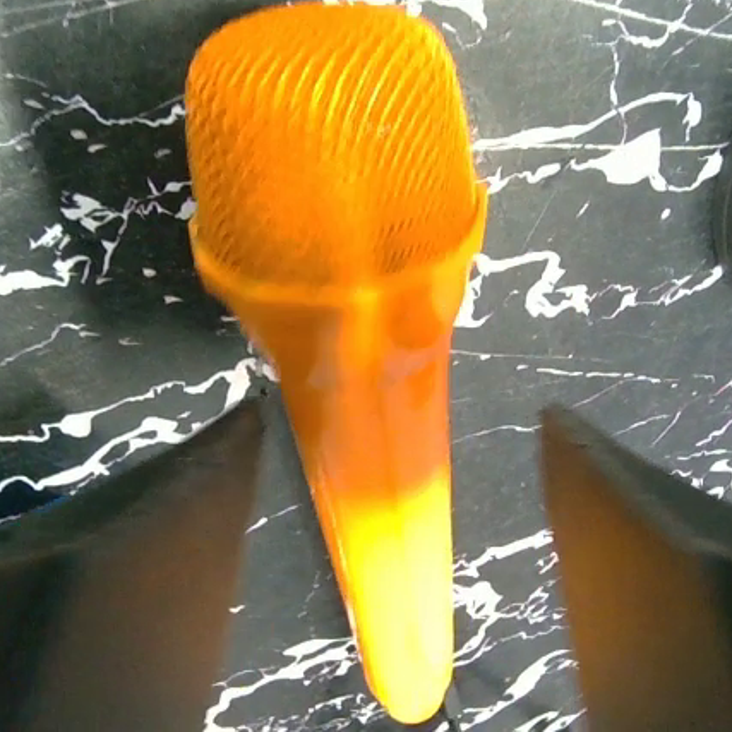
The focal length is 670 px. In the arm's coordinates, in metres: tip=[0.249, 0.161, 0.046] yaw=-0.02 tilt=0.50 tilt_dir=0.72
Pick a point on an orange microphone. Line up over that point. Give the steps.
Orange microphone: at (338, 225)
Spot straight below the gripper: (398, 416)
Gap right in the picture ~ -0.016 m
Gap up in the picture ~ 0.054 m
Picture right, in the arm's axes = (cos(yaw), sin(yaw)) = (cos(-0.02), sin(-0.02)) = (1.000, -0.020)
Picture up, in the arm's axes = (-sin(yaw), cos(yaw)) = (0.020, 1.000)
Move = gap right * picture right + gap up * picture up = -0.016 * (1.000, -0.020) + 0.054 * (0.020, 1.000) = (-0.015, 0.054) m
New position = tip + move = (0.249, 0.161) + (-0.015, 0.054) = (0.234, 0.215) m
Length of the move = sqrt((-0.015)**2 + 0.054**2) = 0.056 m
Lined up before the move (within 0.02 m)? 0.056 >= 0.02, so no
